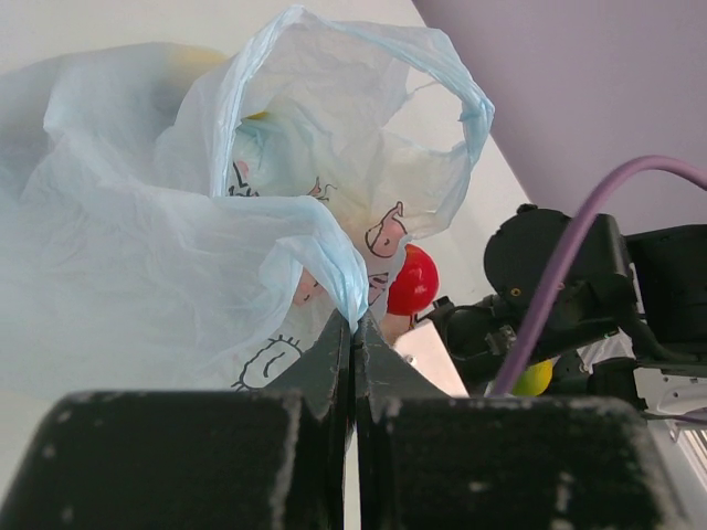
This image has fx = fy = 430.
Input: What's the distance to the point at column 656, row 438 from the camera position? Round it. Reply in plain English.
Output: The distance from the camera to the point at column 656, row 438 is 0.73 meters.
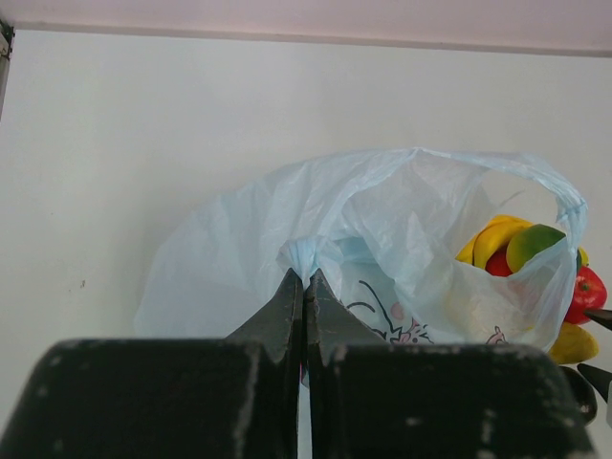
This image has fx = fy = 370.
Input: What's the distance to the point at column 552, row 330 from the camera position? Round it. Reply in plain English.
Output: The distance from the camera to the point at column 552, row 330 is 0.32 meters.
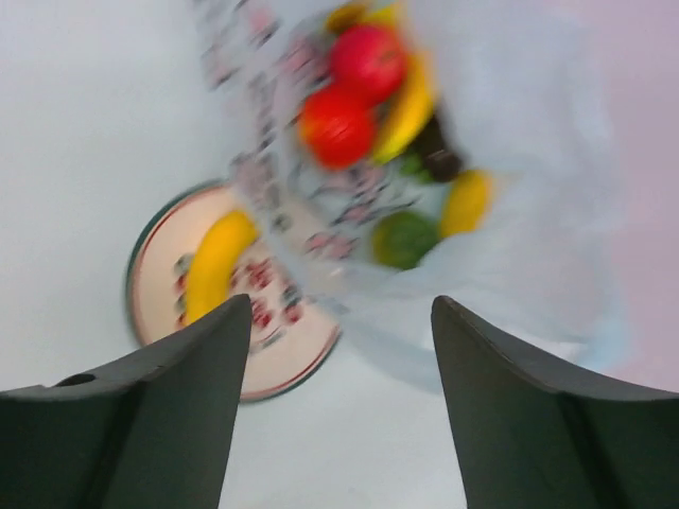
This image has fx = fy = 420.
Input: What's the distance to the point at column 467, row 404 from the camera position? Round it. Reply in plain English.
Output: The distance from the camera to the point at column 467, row 404 is 0.11 meters.
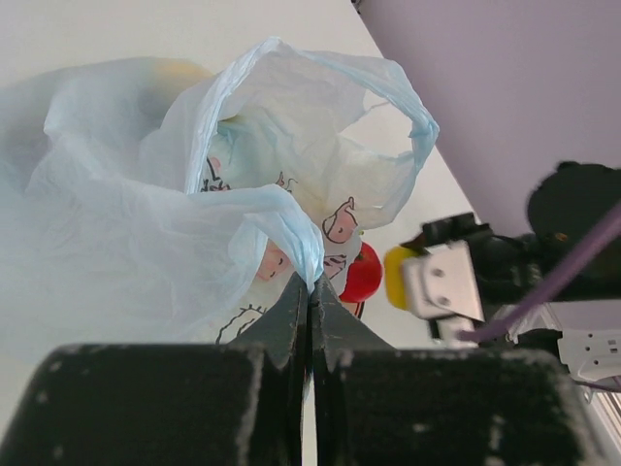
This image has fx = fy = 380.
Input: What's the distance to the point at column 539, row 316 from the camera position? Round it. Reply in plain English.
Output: The distance from the camera to the point at column 539, row 316 is 0.80 meters.
